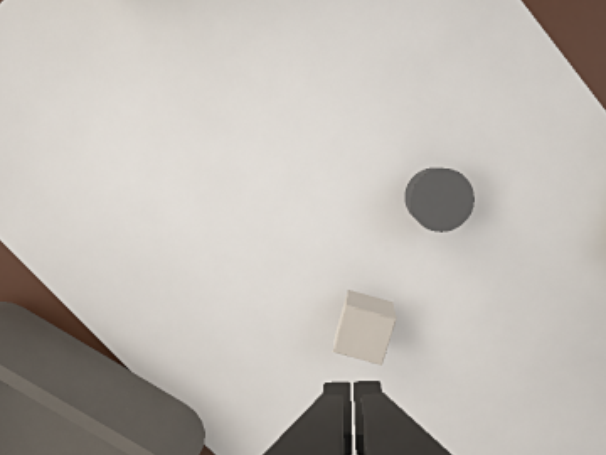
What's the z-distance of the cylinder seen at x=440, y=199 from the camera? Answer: ~197 mm
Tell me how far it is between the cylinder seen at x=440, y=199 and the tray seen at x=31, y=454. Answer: ~301 mm
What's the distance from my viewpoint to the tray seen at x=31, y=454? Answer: ~281 mm
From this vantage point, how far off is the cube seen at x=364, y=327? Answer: ~211 mm
